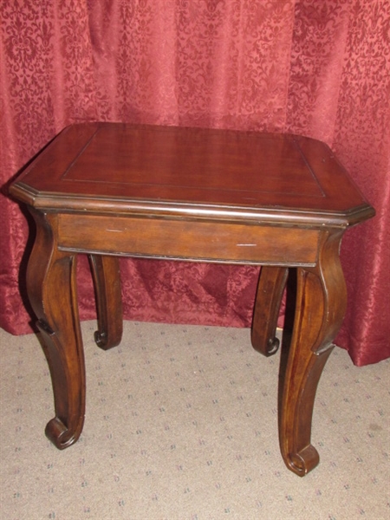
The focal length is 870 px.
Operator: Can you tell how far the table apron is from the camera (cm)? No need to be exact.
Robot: About 166cm
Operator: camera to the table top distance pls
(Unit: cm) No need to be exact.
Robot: About 173cm
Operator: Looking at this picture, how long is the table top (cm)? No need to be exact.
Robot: About 65cm
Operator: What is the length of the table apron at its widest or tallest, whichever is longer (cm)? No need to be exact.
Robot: About 49cm
